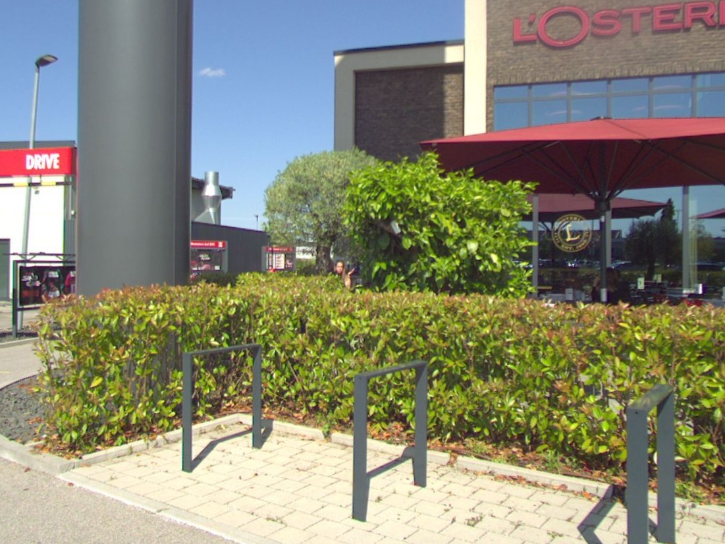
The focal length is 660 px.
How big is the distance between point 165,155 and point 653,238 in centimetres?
1825

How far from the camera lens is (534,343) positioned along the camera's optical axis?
4.76 m

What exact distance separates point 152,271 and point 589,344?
4071 mm

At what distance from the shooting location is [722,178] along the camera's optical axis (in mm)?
10687

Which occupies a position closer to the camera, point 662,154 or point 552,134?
point 552,134

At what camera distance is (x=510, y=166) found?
10.4 m

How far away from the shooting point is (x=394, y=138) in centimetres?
1782

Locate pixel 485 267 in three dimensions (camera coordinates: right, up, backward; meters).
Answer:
(1.13, 0.05, -6.26)

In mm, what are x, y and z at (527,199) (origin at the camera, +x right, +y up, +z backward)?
(1565, 683, -6469)

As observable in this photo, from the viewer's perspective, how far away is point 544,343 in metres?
4.64

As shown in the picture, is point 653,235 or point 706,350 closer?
point 706,350

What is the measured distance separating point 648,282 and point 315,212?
1508 cm

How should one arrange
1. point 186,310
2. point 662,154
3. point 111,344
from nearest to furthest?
1. point 186,310
2. point 662,154
3. point 111,344

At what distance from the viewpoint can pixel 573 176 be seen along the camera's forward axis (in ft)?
35.1

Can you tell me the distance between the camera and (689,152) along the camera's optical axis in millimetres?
9721

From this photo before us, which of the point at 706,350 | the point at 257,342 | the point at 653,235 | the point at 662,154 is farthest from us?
the point at 653,235

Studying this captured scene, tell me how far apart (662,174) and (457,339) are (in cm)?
701

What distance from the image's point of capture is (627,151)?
32.4ft

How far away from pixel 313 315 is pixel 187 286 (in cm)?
117

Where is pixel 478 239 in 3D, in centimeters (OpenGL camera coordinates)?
(98, 27, -576)

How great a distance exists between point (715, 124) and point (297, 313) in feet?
16.3

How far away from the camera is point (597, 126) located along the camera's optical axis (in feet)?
25.6
